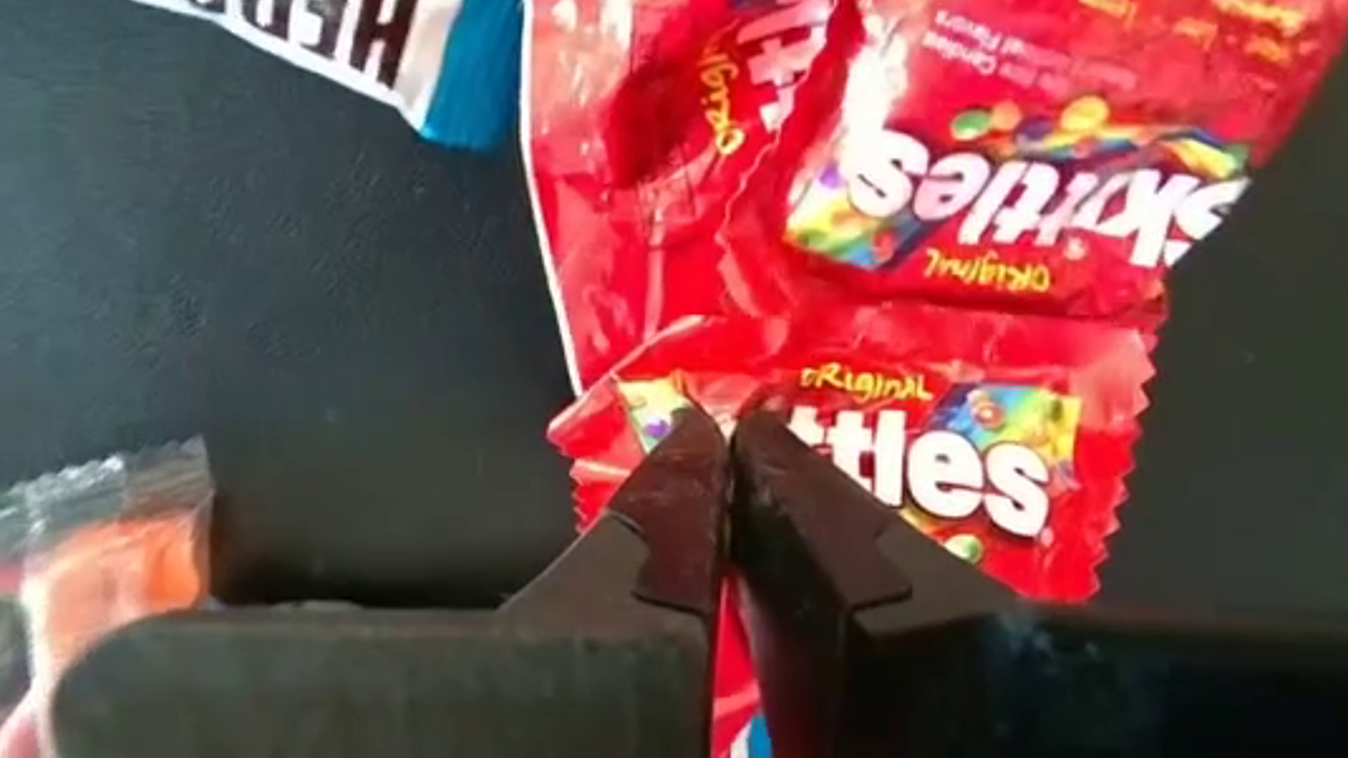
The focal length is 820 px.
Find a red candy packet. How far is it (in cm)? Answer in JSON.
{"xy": [951, 469], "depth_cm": 10.9}
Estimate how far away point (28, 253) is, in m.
0.103
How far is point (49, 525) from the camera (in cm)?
10.6
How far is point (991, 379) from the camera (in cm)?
11.0
